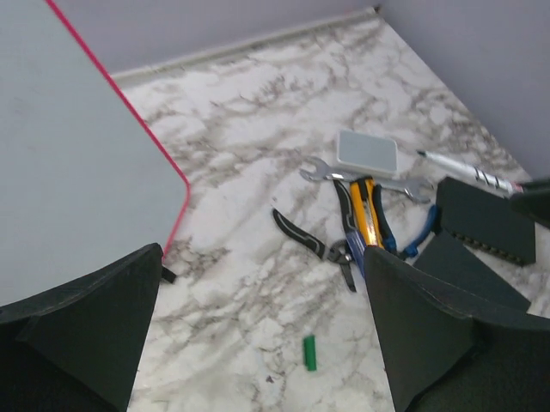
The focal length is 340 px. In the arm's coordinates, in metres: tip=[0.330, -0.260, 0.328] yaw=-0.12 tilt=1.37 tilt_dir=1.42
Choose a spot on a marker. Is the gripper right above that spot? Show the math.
Marker: at (465, 169)
Spot straight below the gripper: (231, 340)
Gap right in the image ≈ 0.152 m
Gap up in the image ≈ 0.088 m
Image right, in the arm's axes = (cos(yaw), sin(yaw)) = (cos(-0.12), sin(-0.12)) = (0.993, -0.120)
Image up, in the arm's axes = (-sin(yaw), cos(yaw)) = (0.120, 0.993)
Move = gap right · image right + gap up · image up = 0.152 · (0.993, -0.120) + 0.088 · (0.120, 0.993) = (0.161, 0.069) m
Target = tip + move = (0.330, -0.260) + (0.161, 0.069) = (0.491, -0.191) m
Length of the move = √(0.161² + 0.069²) = 0.175 m
Lined up (within 0.02 m)? 0.175 ≥ 0.02, so no
